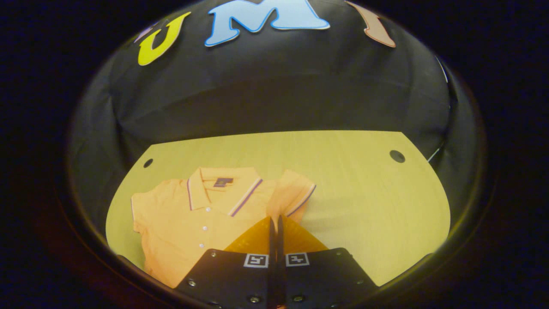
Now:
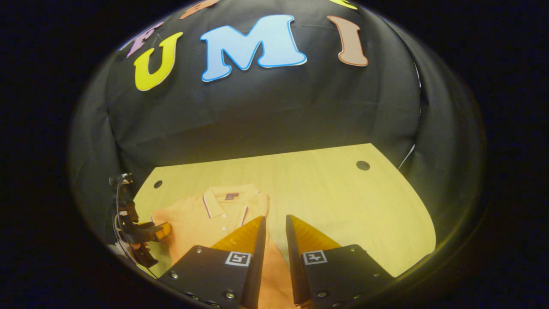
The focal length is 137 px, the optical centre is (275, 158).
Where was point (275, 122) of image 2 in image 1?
[290, 91]
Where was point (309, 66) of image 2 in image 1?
[333, 32]
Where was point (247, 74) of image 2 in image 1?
[257, 36]
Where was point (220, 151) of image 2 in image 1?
[220, 126]
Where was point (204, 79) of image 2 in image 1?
[207, 44]
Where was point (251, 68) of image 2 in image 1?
[262, 30]
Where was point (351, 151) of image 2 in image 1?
[381, 137]
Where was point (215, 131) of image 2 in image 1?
[215, 102]
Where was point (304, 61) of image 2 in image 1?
[326, 26]
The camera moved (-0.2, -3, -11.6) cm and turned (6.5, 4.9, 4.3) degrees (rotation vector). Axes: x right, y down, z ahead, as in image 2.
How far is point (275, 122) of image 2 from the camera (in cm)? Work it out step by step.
In image 1: (290, 91)
Lens distortion: too large to triangulate
Depth ≈ 49.8 cm
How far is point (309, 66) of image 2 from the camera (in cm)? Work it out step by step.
In image 1: (333, 32)
Lens distortion: too large to triangulate
Depth ≈ 36.7 cm
